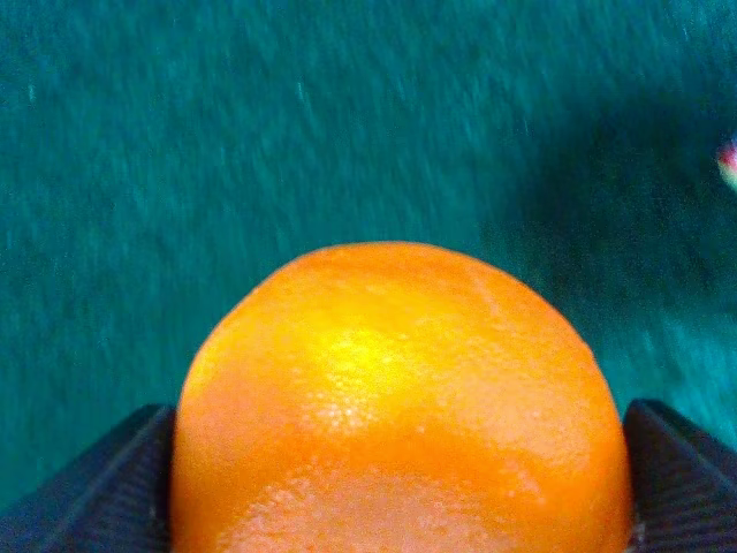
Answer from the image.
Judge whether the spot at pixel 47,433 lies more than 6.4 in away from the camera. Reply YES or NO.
YES

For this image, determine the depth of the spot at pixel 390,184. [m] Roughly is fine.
about 0.24 m

